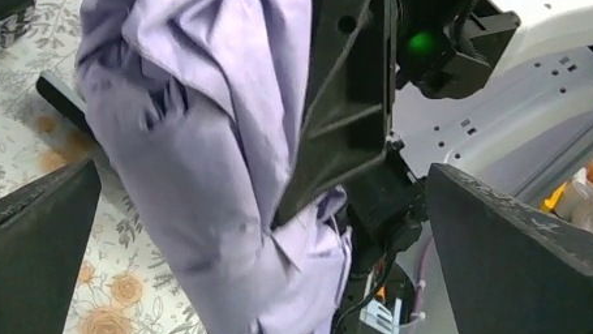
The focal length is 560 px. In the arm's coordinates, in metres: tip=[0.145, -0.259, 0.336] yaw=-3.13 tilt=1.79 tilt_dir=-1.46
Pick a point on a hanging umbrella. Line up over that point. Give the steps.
Hanging umbrella: at (215, 151)
Going straight down, the gripper lands at: (234, 213)
Offset right in the image ≈ -0.014 m
Offset up in the image ≈ 0.000 m
Image right, in the arm's axes = (cos(yaw), sin(yaw)) = (cos(-3.13), sin(-3.13)) = (-1.000, -0.012)
Image up, in the arm's axes = (-sin(yaw), cos(yaw)) = (0.012, -1.000)
Move = offset right × image right + offset up × image up = -0.014 × (-1.000, -0.012) + 0.000 × (0.012, -1.000) = (0.014, 0.000) m
New position = tip + move = (0.145, -0.259) + (0.014, 0.000) = (0.159, -0.259) m
Length of the move = √(0.014² + 0.000²) = 0.014 m
Already lined up (within 0.02 m)? 0.014 < 0.02, so yes
